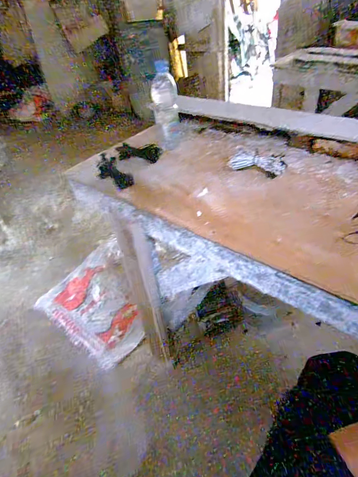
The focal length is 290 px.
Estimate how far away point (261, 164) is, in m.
0.711
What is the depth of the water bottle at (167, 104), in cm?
81.3
